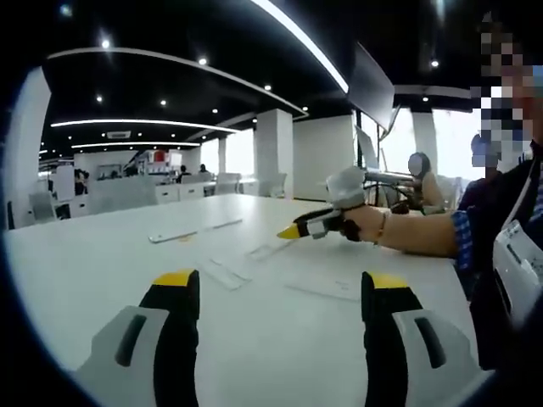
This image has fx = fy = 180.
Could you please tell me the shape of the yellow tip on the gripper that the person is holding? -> The yellow tip is pointed, tapering like a wedge.
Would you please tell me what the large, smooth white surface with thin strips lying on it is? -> It is a table.
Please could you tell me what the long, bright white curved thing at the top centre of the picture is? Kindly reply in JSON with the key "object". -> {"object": "ceiling light"}
What is the distance between the camera and the spot at pixel 195,231 (centimetres)? -> 49
What's the range from the camera to the white table at pixel 127,253 (centimetres)? -> 29
Estimate the distance between the camera and the short strip at pixel 221,273. Use centimetres. -> 27
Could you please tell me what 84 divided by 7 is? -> 84 divided by 7 is 12.
